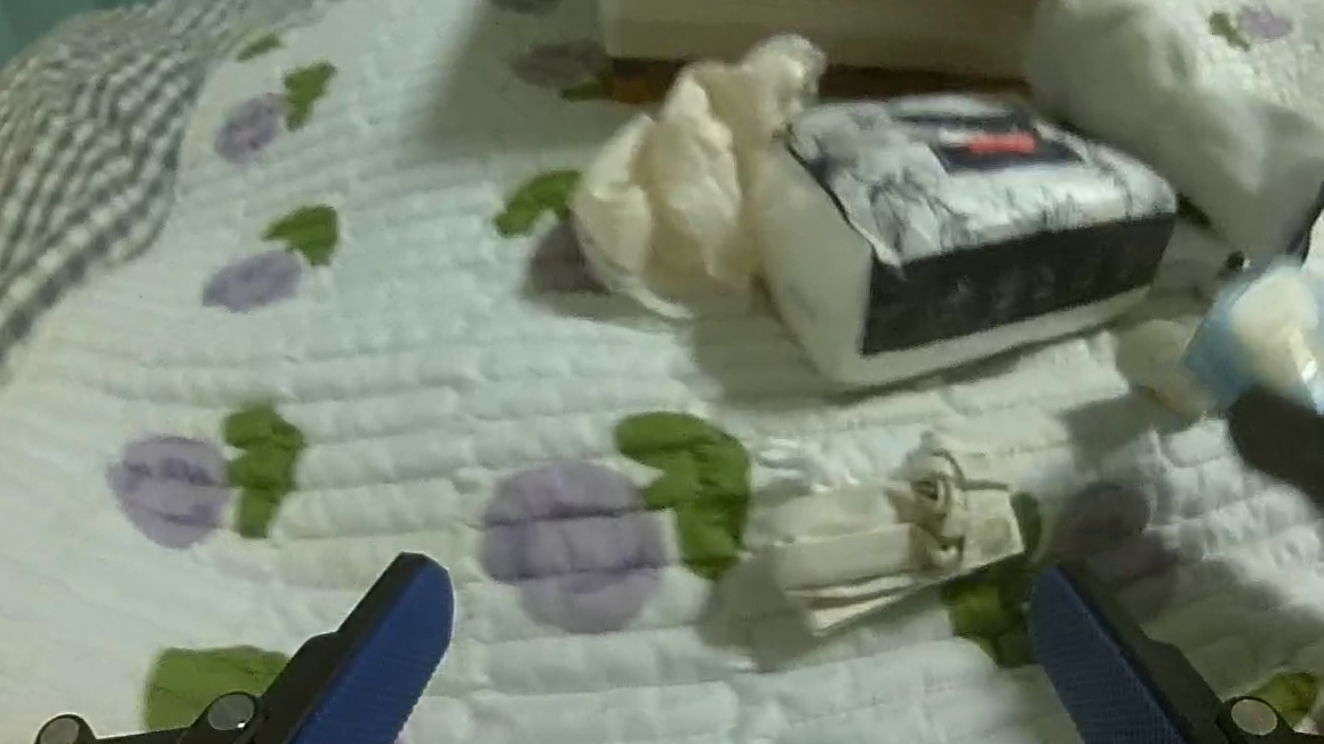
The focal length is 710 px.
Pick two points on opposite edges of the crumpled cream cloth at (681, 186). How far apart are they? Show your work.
Real span ≈ 7.9 cm
Opposite edges: (645, 309), (719, 61)
Span in pixels = √((719 − 645)² + (309 − 61)²) = 259 px
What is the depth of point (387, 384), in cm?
19.9
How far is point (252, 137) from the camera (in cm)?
27.7
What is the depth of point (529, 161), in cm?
26.5
